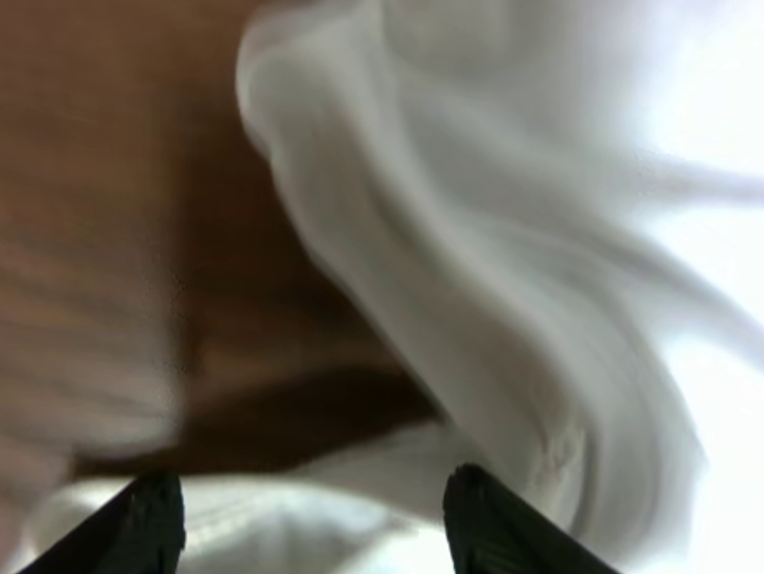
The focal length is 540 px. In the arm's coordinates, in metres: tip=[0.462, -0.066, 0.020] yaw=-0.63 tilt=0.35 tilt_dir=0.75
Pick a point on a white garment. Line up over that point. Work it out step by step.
White garment: pixel (557, 166)
Going straight down, the gripper lands at: (303, 437)
Offset right in the picture ≈ 0.055 m
Offset up in the picture ≈ 0.061 m
Picture right, in the arm's axes = (cos(yaw), sin(yaw)) = (cos(-0.63), sin(-0.63)) = (0.808, -0.589)
Picture up, in the arm's axes = (-sin(yaw), cos(yaw)) = (0.589, 0.808)
Move = offset right × picture right + offset up × picture up = 0.055 × (0.808, -0.589) + 0.061 × (0.589, 0.808) = (0.080, 0.017) m
New position = tip + move = (0.462, -0.066) + (0.080, 0.017) = (0.542, -0.049) m
Distance to move = √(0.080² + 0.017²) = 0.082 m
Lined up before moving (within 0.02 m)? 0.082 ≥ 0.02, so no
